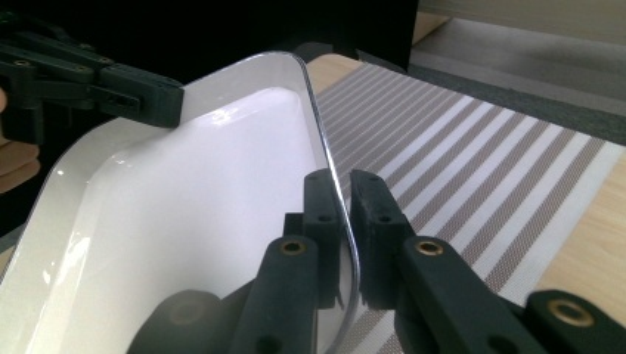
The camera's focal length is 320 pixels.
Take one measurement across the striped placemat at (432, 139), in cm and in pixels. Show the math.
Actual size ≈ 29.5 cm
Edges: (341, 81), (572, 227)
Size in pixels = √((572 − 341)² + (227 − 81)²) = 273 px
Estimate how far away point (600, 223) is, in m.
0.240
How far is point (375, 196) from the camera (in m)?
0.088
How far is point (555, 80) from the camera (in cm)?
133.3
